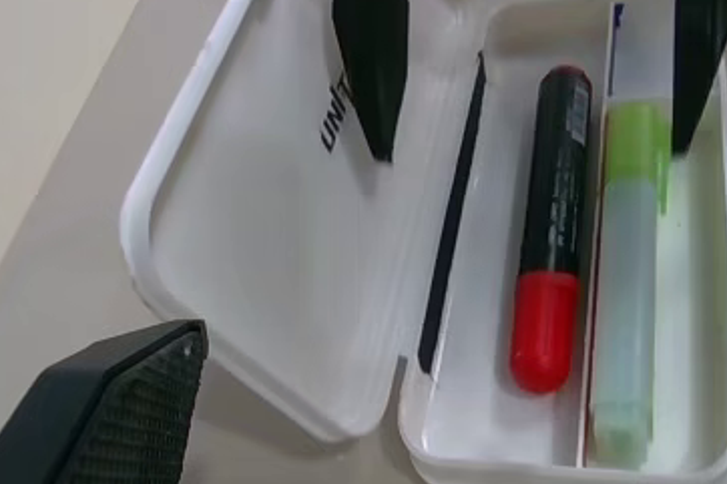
<question>Am I right that the red marker at (547, 300) is wider than 30 mm? Return JSON.</question>
<answer>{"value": false}</answer>
<question>Could you estimate how far the red marker at (547, 300) is from the camera? [millimeters] Return JSON.</question>
<answer>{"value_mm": 227}</answer>
